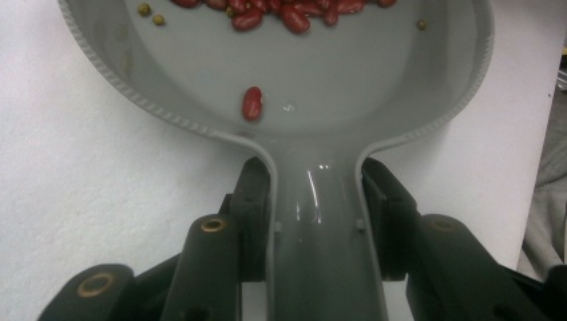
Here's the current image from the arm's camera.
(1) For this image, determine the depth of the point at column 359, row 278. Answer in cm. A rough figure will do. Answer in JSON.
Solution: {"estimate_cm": 7}
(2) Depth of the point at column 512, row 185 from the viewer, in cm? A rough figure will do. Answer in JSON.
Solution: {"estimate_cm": 14}
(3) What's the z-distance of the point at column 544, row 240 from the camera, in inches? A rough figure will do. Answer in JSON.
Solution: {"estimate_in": 10}
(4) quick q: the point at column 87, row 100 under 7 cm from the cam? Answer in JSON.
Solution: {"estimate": false}
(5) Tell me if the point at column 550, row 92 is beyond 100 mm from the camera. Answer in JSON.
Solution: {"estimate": true}
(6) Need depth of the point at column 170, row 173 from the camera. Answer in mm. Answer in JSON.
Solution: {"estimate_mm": 112}
